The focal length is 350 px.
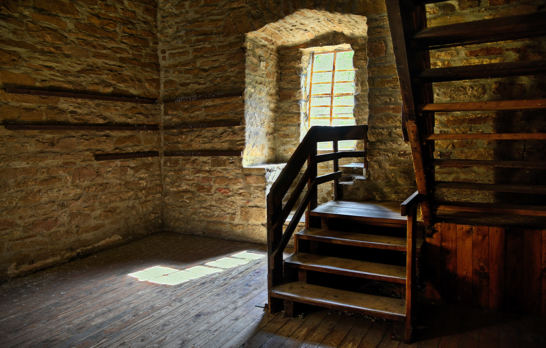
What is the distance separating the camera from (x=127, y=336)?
2.30 meters

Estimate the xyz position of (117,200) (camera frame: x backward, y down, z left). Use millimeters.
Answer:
(-4242, 318, 1861)

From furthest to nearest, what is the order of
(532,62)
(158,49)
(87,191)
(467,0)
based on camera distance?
1. (158,49)
2. (87,191)
3. (467,0)
4. (532,62)

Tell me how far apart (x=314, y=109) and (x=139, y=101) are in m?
2.40

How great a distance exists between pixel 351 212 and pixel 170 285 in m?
1.71

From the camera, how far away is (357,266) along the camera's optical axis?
8.66 feet

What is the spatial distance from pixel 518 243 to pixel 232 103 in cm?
320

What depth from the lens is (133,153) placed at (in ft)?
14.5

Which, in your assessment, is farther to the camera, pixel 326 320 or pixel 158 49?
pixel 158 49

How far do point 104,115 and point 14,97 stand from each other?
2.98 ft

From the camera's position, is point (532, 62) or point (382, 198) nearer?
point (532, 62)

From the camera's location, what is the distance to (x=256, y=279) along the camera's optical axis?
3.23m

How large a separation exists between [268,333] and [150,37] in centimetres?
392

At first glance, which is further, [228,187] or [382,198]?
[228,187]

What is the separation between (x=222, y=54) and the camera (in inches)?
173

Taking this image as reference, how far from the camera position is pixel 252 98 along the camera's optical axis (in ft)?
14.8

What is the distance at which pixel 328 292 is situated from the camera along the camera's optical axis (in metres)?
2.55

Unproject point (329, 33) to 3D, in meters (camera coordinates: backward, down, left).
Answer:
(-4.63, -1.84, -0.74)

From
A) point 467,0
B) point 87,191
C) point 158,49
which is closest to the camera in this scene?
point 467,0

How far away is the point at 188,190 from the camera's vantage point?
4.72 m

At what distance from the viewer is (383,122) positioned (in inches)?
141

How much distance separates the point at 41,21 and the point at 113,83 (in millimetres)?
902

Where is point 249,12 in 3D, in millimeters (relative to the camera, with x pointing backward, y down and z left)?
(-4191, -1905, 278)
